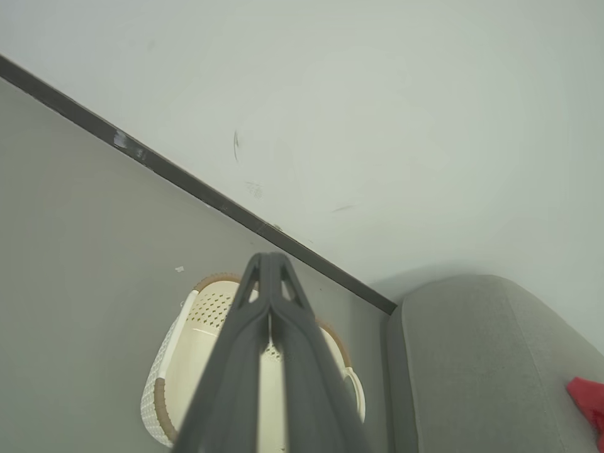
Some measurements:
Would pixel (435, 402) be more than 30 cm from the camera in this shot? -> Yep
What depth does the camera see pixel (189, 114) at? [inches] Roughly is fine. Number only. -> 21
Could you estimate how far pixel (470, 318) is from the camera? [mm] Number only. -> 600
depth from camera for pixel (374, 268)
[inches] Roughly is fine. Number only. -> 30
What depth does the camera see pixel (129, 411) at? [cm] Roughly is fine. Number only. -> 39
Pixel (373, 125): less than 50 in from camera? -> Yep
